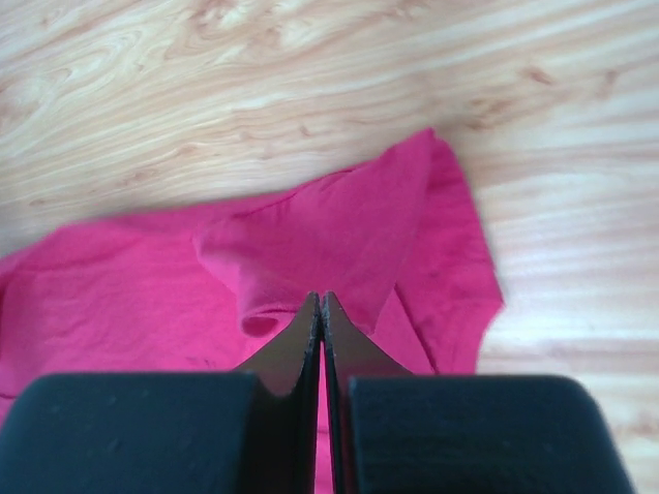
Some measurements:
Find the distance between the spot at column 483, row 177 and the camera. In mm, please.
The spot at column 483, row 177 sits about 269 mm away.
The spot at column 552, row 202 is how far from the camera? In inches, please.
10.1 in or so.
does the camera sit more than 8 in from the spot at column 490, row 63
Yep
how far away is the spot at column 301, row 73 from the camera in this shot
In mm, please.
It's 299 mm away.
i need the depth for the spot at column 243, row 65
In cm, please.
31.4 cm.
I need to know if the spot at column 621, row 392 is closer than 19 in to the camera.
Yep
